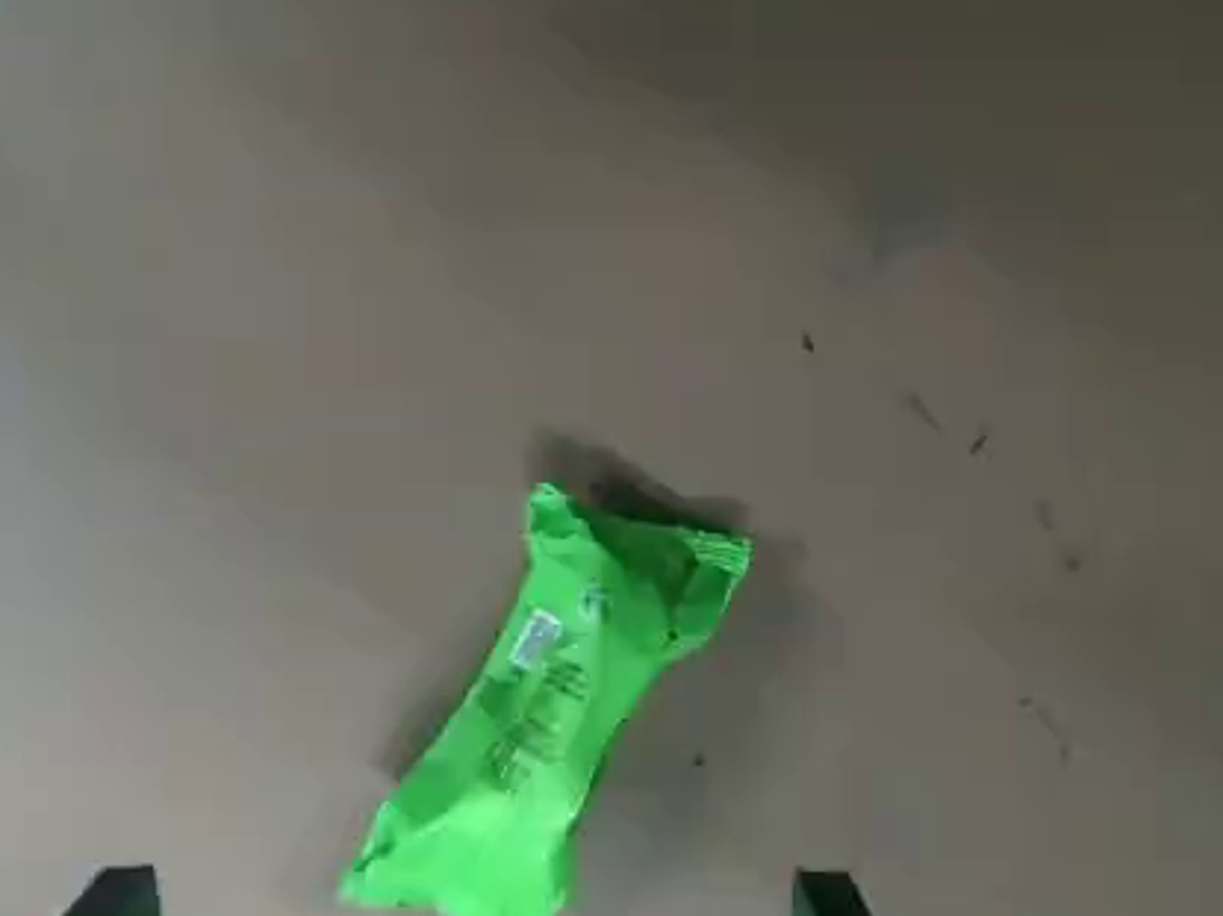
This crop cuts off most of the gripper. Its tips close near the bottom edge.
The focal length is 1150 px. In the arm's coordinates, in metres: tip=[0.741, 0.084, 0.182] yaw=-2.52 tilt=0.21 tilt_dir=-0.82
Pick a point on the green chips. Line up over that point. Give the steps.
Green chips: pixel (543, 720)
Where the gripper would land: (528, 758)
Offset right in the picture ≈ 0.004 m
Offset up in the picture ≈ 0.009 m
Picture right, in the arm's axes = (cos(yaw), sin(yaw)) = (cos(-2.52), sin(-2.52)) = (-0.813, -0.582)
Picture up, in the arm's axes = (-sin(yaw), cos(yaw)) = (0.582, -0.813)
Move = offset right * picture right + offset up * picture up = 0.004 * (-0.813, -0.582) + 0.009 * (0.582, -0.813) = (0.002, -0.010) m
Goal = tip + move = (0.741, 0.084) + (0.002, -0.010) = (0.743, 0.074) m
Length of the move = sqrt(0.002^2 + (-0.010)^2) = 0.010 m
Lined up before the move (within 0.02 m)? 0.010 < 0.02, so yes
